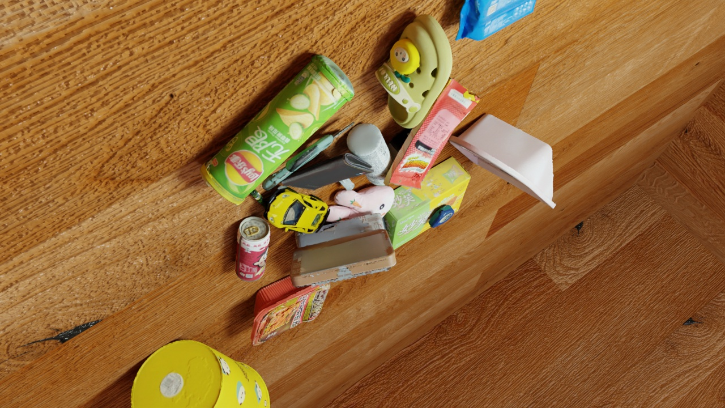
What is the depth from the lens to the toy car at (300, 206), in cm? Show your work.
Opposite edges: (266, 203), (324, 222)
Actual span parallel to the image plane ≈ 10.3 cm
Span in pixels = √((324 − 266)² + (222 − 203)²) = 61 px
Focal length ≈ 520 px
Depth = focal length × actual span / span in pixels = 520 × 10.3 / 61 = 87.8 cm
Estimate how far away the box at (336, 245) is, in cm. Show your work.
Opposite edges: (290, 272), (393, 249)
Actual span parallel to the image plane ≈ 19.7 cm
Span in pixels = √((393 − 290)² + (272 − 249)²) = 106 px
Depth = focal length × actual span / span in pixels = 520 × 19.7 / 106 = 96.6 cm
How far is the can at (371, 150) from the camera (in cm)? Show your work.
Opposite edges: (350, 130), (384, 184)
Actual span parallel to the image plane ≈ 10.9 cm
Span in pixels = √((384 − 350)² + (184 − 130)²) = 64 px
Depth = focal length × actual span / span in pixels = 520 × 10.9 / 64 = 88.6 cm
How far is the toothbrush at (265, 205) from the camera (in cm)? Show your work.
Opposite edges: (250, 193), (290, 204)
Actual span parallel to the image plane ≈ 7.0 cm
Span in pixels = √((290 − 250)² + (204 − 193)²) = 41 px
Depth = focal length × actual span / span in pixels = 520 × 7.0 / 41 = 88.8 cm
